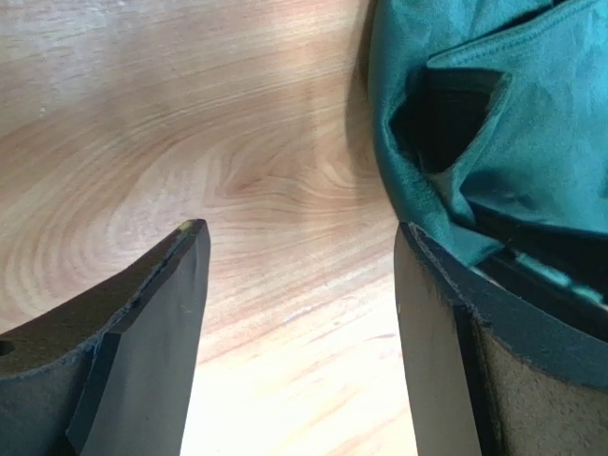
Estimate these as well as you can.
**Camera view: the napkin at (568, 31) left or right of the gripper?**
right

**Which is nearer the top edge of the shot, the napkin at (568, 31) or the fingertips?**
the napkin at (568, 31)

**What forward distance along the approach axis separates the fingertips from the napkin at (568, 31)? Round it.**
~5 inches

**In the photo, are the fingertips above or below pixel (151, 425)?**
above

